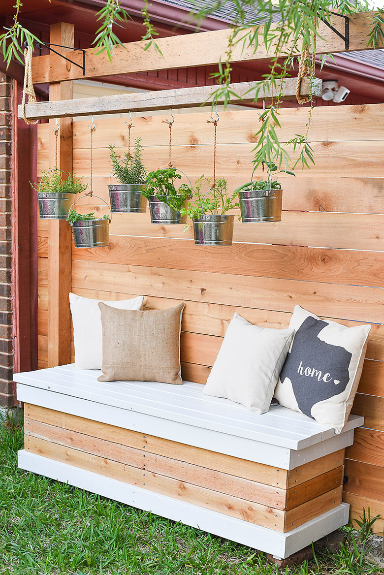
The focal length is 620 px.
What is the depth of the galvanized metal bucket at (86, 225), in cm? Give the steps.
Edges: (89, 191), (89, 247)
True size ≈ 31.7 cm
Size in pixels = 247 - 191 = 56 px
Depth = focal length * true size / size in pixels = 620 * 31.7 / 56 = 351.0 cm
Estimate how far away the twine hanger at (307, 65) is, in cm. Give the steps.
Edges: (313, 34), (307, 102)
True size ≈ 28.6 cm
Size in pixels = sqrt((313 - 307)^2 + (102 - 34)^2) = 68 px
Depth = focal length * true size / size in pixels = 620 * 28.6 / 68 = 260.8 cm
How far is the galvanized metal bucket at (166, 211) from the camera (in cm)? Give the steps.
Edges: (150, 216), (186, 216)
True size ≈ 18.7 cm
Size in pixels = 186 - 150 = 36 px
Depth = focal length * true size / size in pixels = 620 * 18.7 / 36 = 322.1 cm
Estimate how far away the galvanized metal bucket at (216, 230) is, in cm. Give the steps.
Edges: (193, 229), (233, 229)
True size ≈ 19.5 cm
Size in pixels = 233 - 193 = 40 px
Depth = focal length * true size / size in pixels = 620 * 19.5 / 40 = 302.2 cm
